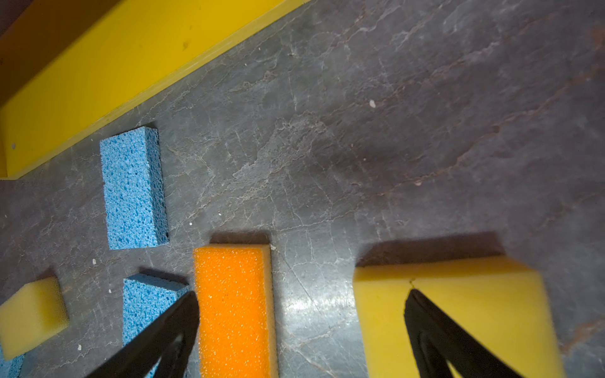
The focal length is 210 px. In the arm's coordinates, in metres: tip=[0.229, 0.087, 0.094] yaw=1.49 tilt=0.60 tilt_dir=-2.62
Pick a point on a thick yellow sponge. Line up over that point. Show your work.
Thick yellow sponge: at (47, 323)
Where the gripper would land: (334, 252)
Gap right in the picture ~ -0.366 m
Gap up in the picture ~ -0.115 m
Picture right, in the arm's axes = (cos(yaw), sin(yaw)) = (cos(1.49), sin(1.49)) = (0.081, 0.997)
Picture up, in the arm's axes = (-sin(yaw), cos(yaw)) = (-0.997, 0.081)
Move = gap right * picture right + gap up * picture up = -0.366 * (0.081, 0.997) + (-0.115) * (-0.997, 0.081) = (0.085, -0.374) m
Goal = tip + move = (0.229, 0.087) + (0.085, -0.374) = (0.314, -0.287) m
Distance to move = sqrt(0.085**2 + (-0.374)**2) = 0.384 m
Lined up before moving (within 0.02 m)? 0.384 >= 0.02, so no
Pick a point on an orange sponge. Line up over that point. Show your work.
Orange sponge: at (234, 286)
Where the gripper would land: (334, 252)
Gap right in the picture ~ -0.081 m
Gap up in the picture ~ -0.029 m
Picture right, in the arm's axes = (cos(yaw), sin(yaw)) = (cos(1.49), sin(1.49)) = (0.081, 0.997)
Picture up, in the arm's axes = (-sin(yaw), cos(yaw)) = (-0.997, 0.081)
Move = gap right * picture right + gap up * picture up = -0.081 * (0.081, 0.997) + (-0.029) * (-0.997, 0.081) = (0.022, -0.083) m
Goal = tip + move = (0.229, 0.087) + (0.022, -0.083) = (0.251, 0.004) m
Distance to move = sqrt(0.022**2 + (-0.083)**2) = 0.086 m
Lined up before moving (within 0.02 m)? 0.086 >= 0.02, so no
